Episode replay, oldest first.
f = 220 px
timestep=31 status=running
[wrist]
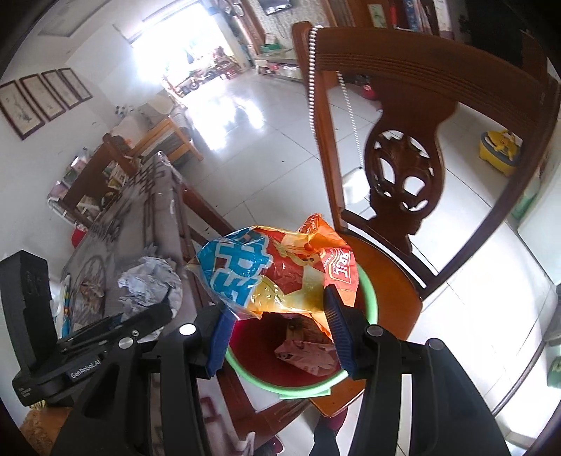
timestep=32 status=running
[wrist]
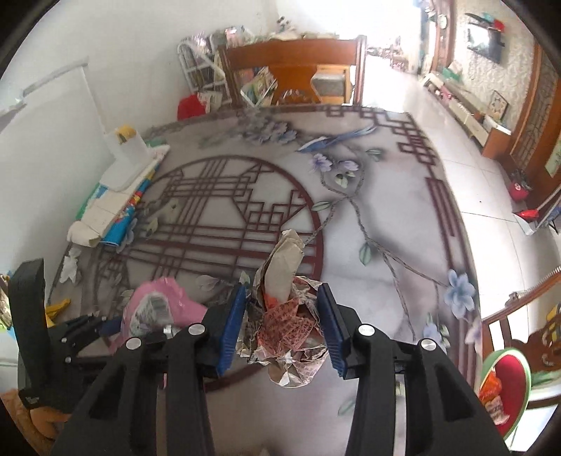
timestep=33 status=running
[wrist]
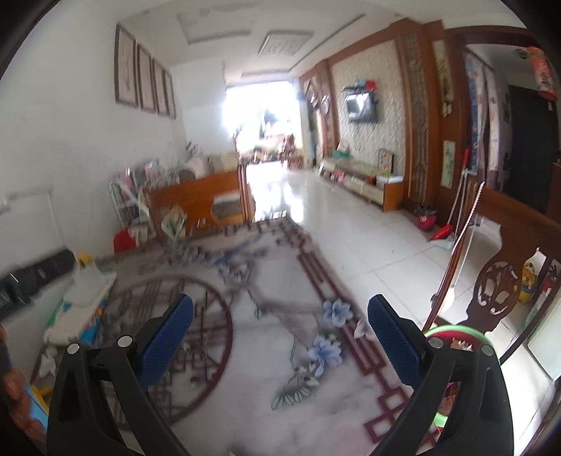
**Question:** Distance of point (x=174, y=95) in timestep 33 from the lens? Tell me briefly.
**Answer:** About 244.6 centimetres.

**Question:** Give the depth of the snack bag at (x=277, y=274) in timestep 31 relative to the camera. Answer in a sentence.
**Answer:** The depth is 10.8 centimetres.

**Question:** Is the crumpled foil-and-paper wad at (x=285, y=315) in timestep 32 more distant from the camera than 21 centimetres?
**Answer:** no

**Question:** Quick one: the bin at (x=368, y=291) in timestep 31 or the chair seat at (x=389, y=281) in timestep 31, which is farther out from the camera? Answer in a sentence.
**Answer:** That would be the chair seat.

